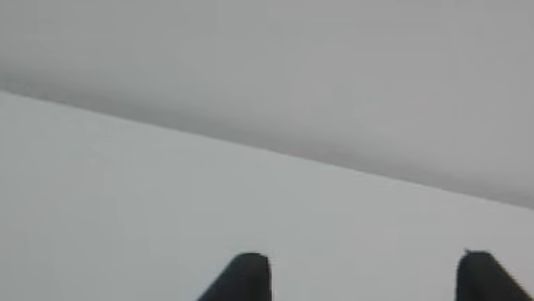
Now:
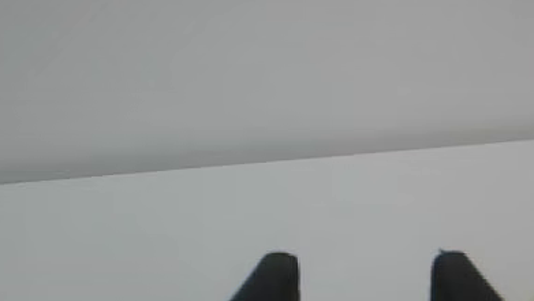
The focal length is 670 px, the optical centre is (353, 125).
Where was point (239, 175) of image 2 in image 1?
[245, 149]
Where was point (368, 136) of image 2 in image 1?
[383, 151]
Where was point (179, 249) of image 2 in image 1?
[173, 204]
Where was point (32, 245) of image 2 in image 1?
[1, 151]
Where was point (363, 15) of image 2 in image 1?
[430, 21]
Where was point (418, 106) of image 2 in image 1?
[446, 135]
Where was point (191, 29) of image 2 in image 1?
out of view
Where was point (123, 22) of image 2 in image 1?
out of view
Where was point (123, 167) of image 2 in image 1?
[114, 105]
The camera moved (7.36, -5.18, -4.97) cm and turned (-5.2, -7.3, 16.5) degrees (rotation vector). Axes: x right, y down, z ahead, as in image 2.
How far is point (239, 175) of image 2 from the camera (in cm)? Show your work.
Match in image 1: (245, 149)
Lens distortion: small
Without the rotation = (245, 149) rotated by (5.2, 7.3, -16.5) degrees = (333, 106)
Shift in x = 333 - 239 = 94 px
Pixels from centre = 333 - 353 = -20 px
Depth = (focal length * move right - pixels from centre * move ahead) / shift = (670 * 7.36 - (-20) * (-4.97)) / 94 = (4931.2 - 99.4) / 94 = 4831.8 / 94 = 51.4 cm
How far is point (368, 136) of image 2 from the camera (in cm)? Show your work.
Match in image 1: (383, 151)
Lens distortion: small
Without the rotation = (383, 151) rotated by (5.2, 7.3, -16.5) degrees = (466, 69)
Shift in x = 466 - 368 = 98 px
Pixels from centre = 466 - 353 = 113 px
Depth = (focal length * move right - pixels from centre * move ahead) / shift = (670 * 7.36 - 113 * (-4.97)) / 98 = (4931.2 - (-561.61)) / 98 = 5492.81 / 98 = 56.0 cm
